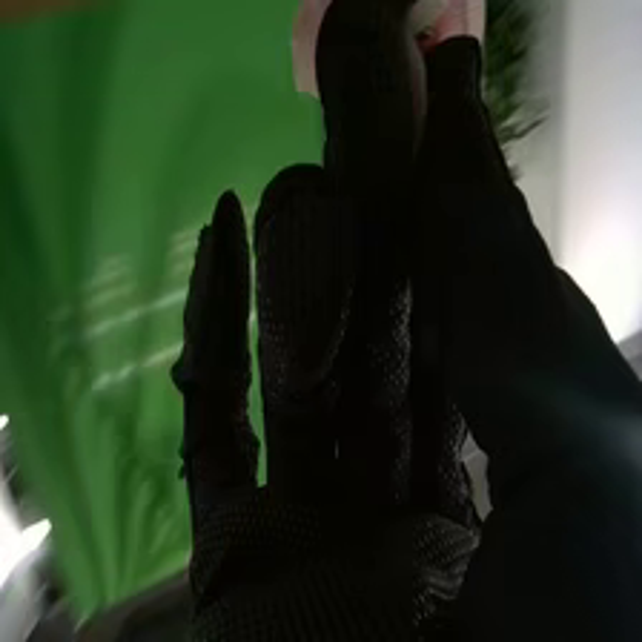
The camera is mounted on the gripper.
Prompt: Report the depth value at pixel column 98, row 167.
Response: 110.3 centimeters

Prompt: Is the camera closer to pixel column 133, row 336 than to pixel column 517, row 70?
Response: yes

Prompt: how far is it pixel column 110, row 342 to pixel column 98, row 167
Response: 35.2 centimeters

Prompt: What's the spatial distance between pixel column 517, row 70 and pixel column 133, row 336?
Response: 259.4 centimeters

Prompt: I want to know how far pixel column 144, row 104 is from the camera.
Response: 111.4 centimeters

